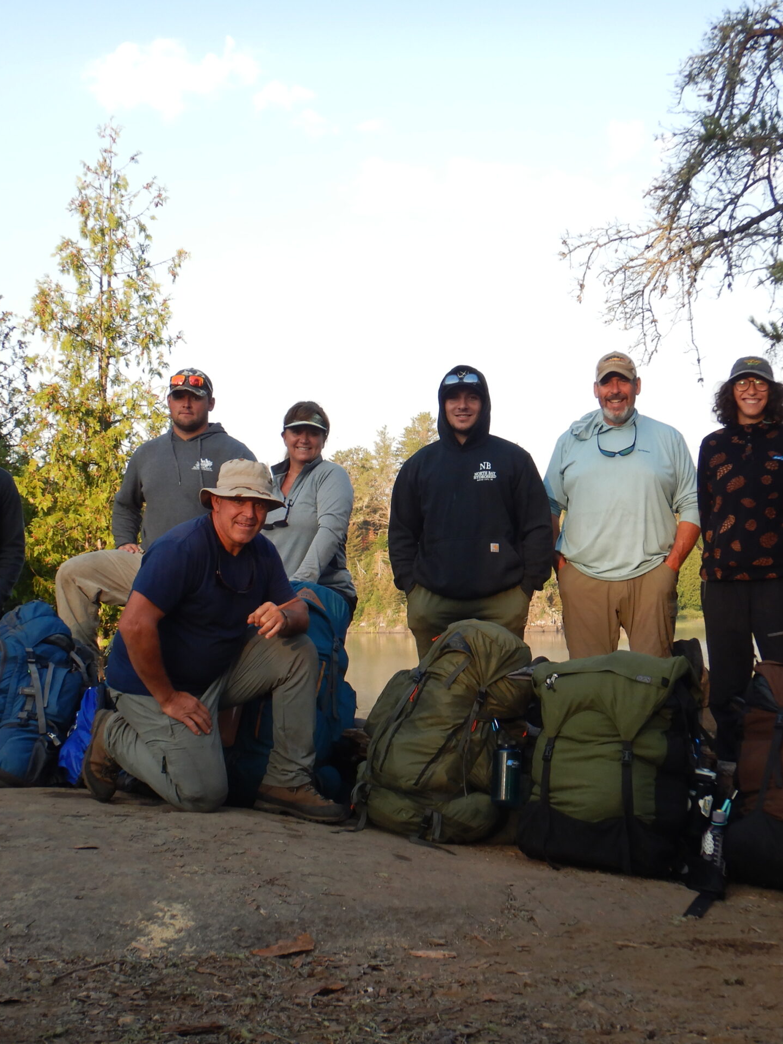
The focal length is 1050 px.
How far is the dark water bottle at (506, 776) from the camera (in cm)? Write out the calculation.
Edge pixels: (506, 744), (506, 807)
Physical span ≈ 30.8 cm
Span in pixels = 807 − 744 = 63 px
Depth = focal length × physical span ÷ span in pixels = 1050 × 30.8 ÷ 63 = 513.3 cm
